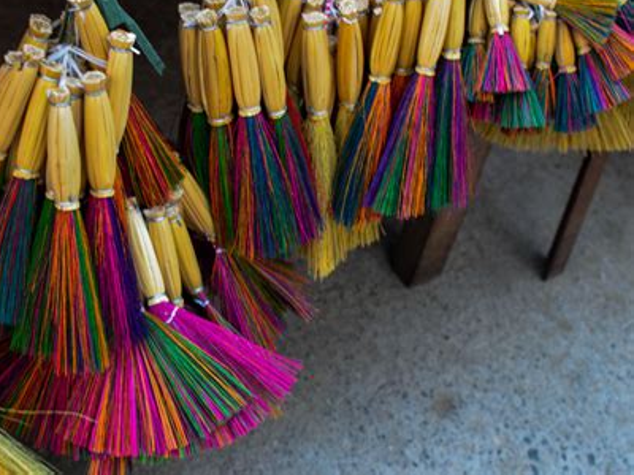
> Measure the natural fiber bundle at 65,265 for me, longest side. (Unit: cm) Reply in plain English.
The overall length of the natural fiber bundle at 65,265 works out to 23 cm.
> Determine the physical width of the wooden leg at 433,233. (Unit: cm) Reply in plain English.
The wooden leg at 433,233 is approximately 6 cm in width.
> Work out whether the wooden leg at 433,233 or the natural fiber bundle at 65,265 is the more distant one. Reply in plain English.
Between the wooden leg at 433,233 and the natural fiber bundle at 65,265, the greater distance from the camera belongs to the wooden leg.
